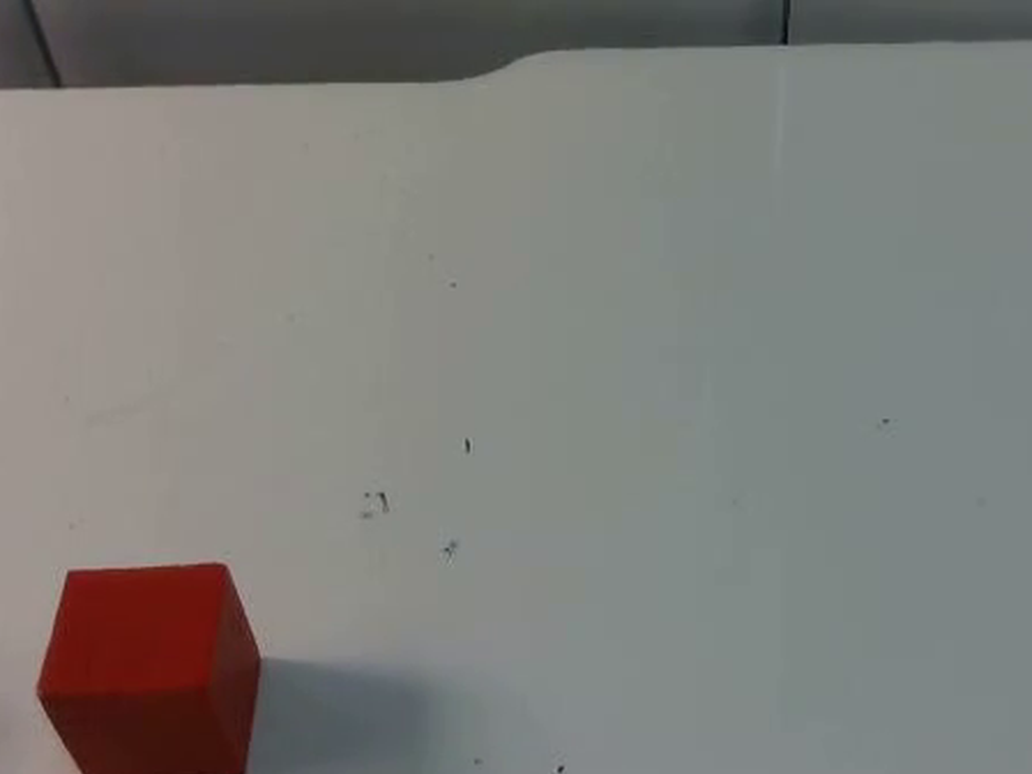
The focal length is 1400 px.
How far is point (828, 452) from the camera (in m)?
0.55
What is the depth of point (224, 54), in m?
0.79
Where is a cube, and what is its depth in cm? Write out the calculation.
Position in the image: (148, 676)
Endpoints: (39, 680), (258, 670)
Size in the image = √((258 - 39)² + (680 - 670)²) = 219 px
True size ≈ 7.1 cm
Distance = focal length × true size / size in the image = 1400 × 7.1 / 219 = 45.4 cm
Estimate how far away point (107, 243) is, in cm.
64.3
